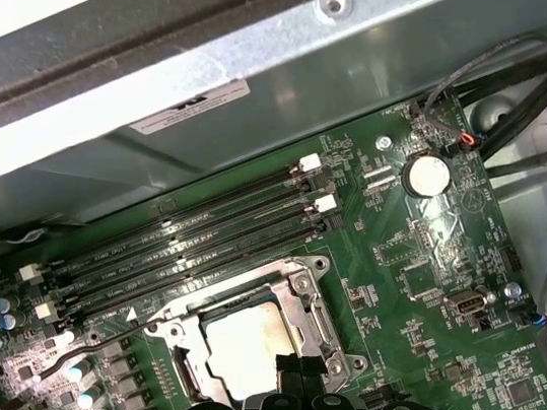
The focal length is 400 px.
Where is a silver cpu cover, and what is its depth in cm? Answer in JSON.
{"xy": [225, 332], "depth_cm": 20.2}
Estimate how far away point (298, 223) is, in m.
0.205
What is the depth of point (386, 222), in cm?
20.6
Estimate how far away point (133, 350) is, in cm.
21.2
